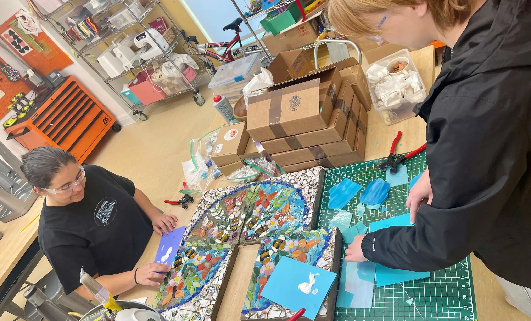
Next: overall length of the cardboard box at (293, 106). Answer in metres. Roughly is fine. Format: JSON
Answer: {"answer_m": 0.3}
Checking: how far is the clear plastic storage bin at (406, 101) from my camera right now? Answer in metres. Roughly is fine. Format: JSON
Answer: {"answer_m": 1.2}
the clear plastic storage bin at (406, 101), width
Answer in metres. Roughly is fine. Format: JSON
Answer: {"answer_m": 0.2}
Measure the width of the stacked cardboard box at (308, 127) from the image. Answer in metres. Roughly is fine. Format: JSON
Answer: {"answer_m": 0.3}
How far are the white plastic bag at (257, 84) and the cardboard box at (293, 106) from each other? Answer in metres. Roughly is fine. Format: JSON
Answer: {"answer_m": 0.4}
I need the actual distance from the clear safety glasses at (71, 185) to the clear plastic storage bin at (406, 101), not the on-screen one. Answer in metres. Roughly is fine. Format: JSON
Answer: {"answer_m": 1.2}
